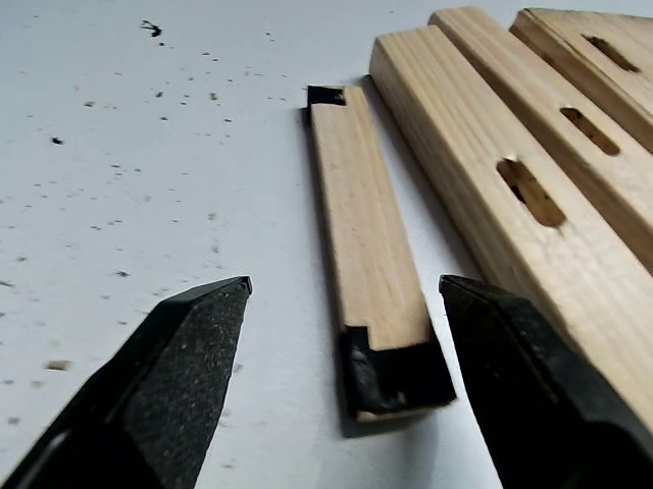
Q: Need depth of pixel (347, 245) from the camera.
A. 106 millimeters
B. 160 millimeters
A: A
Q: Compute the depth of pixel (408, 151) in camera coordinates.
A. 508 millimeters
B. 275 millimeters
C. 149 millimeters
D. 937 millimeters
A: C
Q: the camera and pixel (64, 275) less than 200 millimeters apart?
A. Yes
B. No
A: A
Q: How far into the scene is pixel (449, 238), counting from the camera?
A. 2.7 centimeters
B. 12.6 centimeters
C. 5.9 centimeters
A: B
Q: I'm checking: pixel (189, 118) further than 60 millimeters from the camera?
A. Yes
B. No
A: A
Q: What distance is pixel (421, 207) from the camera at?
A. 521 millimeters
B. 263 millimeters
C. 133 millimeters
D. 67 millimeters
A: C
